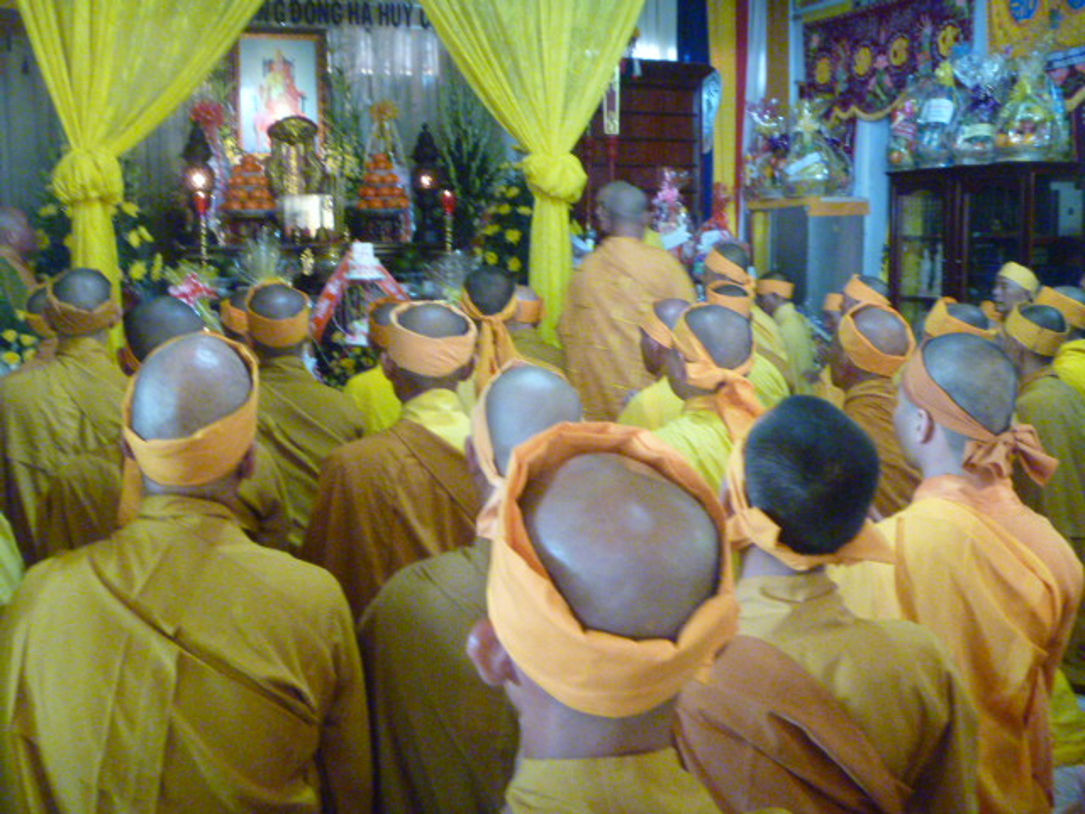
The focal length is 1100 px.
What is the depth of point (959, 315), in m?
3.090
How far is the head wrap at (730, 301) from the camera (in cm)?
405.0
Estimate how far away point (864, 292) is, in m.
4.250
